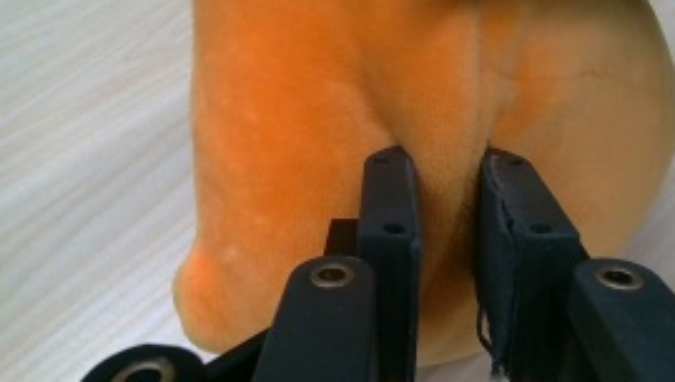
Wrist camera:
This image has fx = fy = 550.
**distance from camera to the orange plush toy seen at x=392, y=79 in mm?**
93

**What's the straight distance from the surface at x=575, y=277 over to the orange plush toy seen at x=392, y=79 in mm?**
45

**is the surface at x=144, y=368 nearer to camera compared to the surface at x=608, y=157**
Yes

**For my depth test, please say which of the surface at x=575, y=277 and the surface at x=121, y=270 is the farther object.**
surface at x=121, y=270

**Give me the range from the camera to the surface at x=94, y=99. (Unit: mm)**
264

